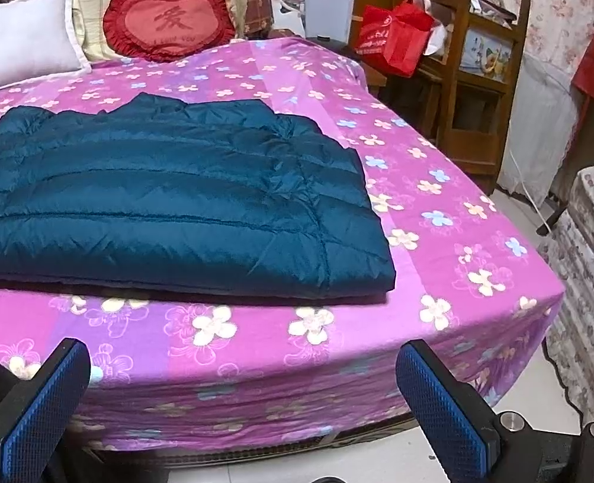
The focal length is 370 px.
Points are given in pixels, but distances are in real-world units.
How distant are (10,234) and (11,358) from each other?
0.356 ft

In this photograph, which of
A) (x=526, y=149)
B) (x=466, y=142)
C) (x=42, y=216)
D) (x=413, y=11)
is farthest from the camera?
(x=526, y=149)

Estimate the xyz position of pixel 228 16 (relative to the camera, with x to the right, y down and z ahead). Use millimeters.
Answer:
(-218, -808, 1121)

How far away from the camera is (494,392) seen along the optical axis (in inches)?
19.98

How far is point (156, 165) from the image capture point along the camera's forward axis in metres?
0.321

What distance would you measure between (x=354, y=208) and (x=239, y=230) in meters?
0.118

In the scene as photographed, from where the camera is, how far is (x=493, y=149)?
4.365ft

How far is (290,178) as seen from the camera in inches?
14.31

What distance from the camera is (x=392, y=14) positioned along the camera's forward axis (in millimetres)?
1207

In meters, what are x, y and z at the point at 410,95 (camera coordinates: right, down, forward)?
(0.468, -0.568, 1.327)

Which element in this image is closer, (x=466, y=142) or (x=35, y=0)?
(x=35, y=0)

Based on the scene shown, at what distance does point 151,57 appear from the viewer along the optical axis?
1028 millimetres

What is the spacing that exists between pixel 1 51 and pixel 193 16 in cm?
65.6

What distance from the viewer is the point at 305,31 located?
1.330 m

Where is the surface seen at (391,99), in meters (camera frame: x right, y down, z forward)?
(0.405, -0.579, 1.404)

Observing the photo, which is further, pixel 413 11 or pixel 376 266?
pixel 413 11

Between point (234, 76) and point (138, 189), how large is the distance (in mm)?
672

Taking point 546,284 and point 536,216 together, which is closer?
point 546,284

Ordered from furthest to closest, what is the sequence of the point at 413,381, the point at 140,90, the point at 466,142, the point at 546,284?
the point at 466,142
the point at 140,90
the point at 546,284
the point at 413,381

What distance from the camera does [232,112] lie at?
0.470 m

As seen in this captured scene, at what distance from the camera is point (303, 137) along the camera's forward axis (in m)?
0.461

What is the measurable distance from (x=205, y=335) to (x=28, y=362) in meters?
0.153

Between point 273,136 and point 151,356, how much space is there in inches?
12.11
